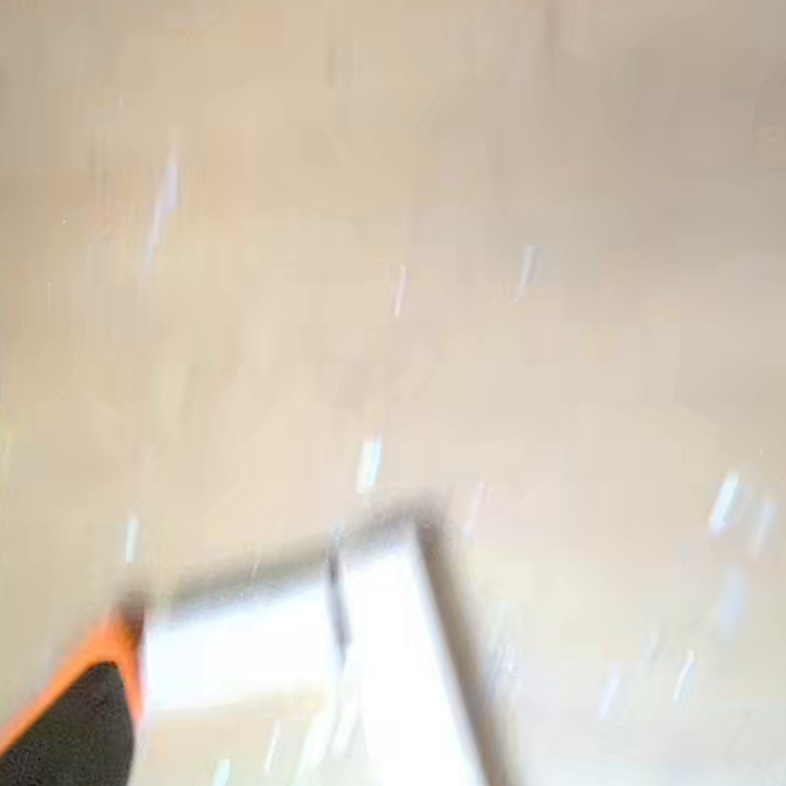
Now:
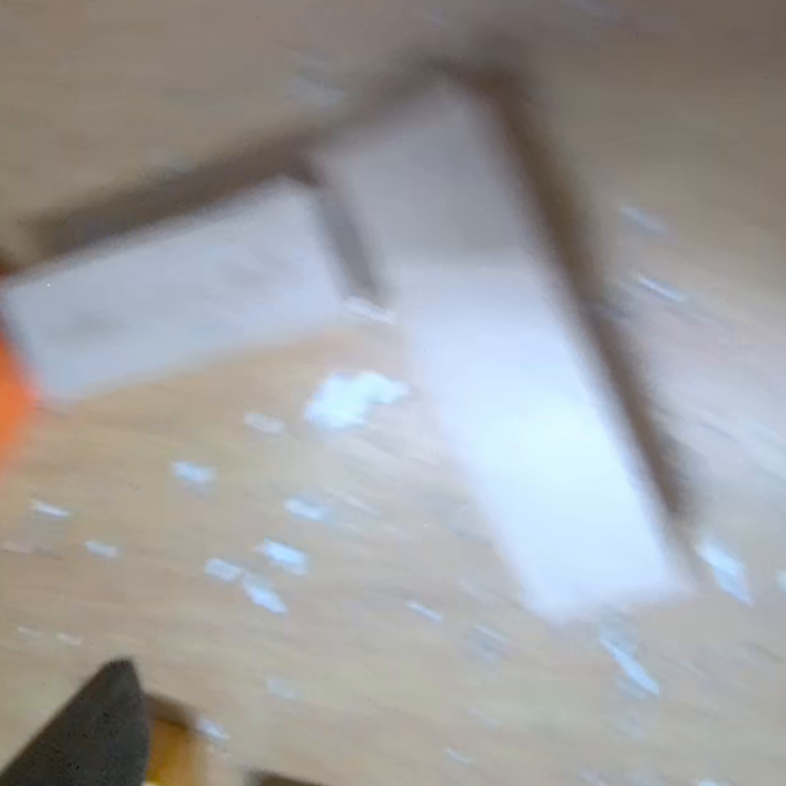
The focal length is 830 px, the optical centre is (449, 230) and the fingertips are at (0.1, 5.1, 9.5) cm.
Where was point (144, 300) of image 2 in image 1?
[225, 650]
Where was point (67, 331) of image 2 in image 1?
[175, 668]
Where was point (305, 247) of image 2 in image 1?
[315, 625]
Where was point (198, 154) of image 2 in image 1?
[271, 560]
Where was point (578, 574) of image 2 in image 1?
out of view
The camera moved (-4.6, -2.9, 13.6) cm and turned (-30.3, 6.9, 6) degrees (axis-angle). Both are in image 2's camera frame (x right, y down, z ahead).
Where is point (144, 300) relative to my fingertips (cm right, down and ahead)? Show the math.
Match in image 1: (225, 650)
Lens distortion: small, but non-square pixels can throw off triangulation
Depth ≈ 15.8 cm
Right of the camera = (x - centre x) * depth / focal length = (144 - 449) * 15.8 / 830 = -5.8 cm
Down from the camera = (y - centre y) * depth / focal length = (300 - 230) * 15.8 / 830 = 1.3 cm
From the fingertips = (right, down, depth) - fingertips = (-5.8, 1.3, 15.8) - (0.1, 5.1, 9.5) = (-5.9, -3.8, 6.3) cm
Would the fingertips close on that exact spot? no
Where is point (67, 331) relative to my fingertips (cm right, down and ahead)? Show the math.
Match in image 1: (175, 668)
Lens distortion: small, but non-square pixels can throw off triangulation
Depth ≈ 16.5 cm
Right of the camera = (x - centre x) * depth / focal length = (67 - 449) * 16.5 / 830 = -7.6 cm
Down from the camera = (y - centre y) * depth / focal length = (331 - 230) * 16.5 / 830 = 2.0 cm
From the fingertips = (right, down, depth) - fingertips = (-7.6, 2.0, 16.5) - (0.1, 5.1, 9.5) = (-7.7, -3.1, 7.0) cm
Would the fingertips close on that exact spot? no
